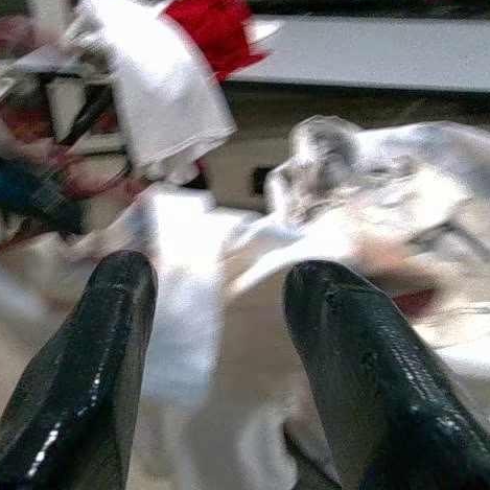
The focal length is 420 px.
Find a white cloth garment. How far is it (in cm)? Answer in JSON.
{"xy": [173, 113], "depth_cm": 90.0}
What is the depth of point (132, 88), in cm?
88.2
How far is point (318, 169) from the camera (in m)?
0.579
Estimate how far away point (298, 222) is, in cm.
47.0
